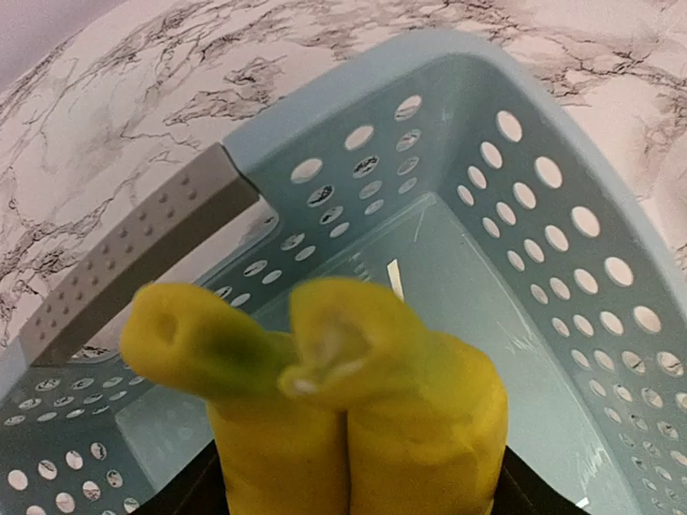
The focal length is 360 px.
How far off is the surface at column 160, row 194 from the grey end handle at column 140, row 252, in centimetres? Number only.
1.3
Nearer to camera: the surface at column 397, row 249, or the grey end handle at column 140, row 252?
grey end handle at column 140, row 252
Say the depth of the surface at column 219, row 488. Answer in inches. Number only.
2.5
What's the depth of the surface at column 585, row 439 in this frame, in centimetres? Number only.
12.4
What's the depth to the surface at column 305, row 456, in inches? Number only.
2.5
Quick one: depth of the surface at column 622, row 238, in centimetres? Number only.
6.5
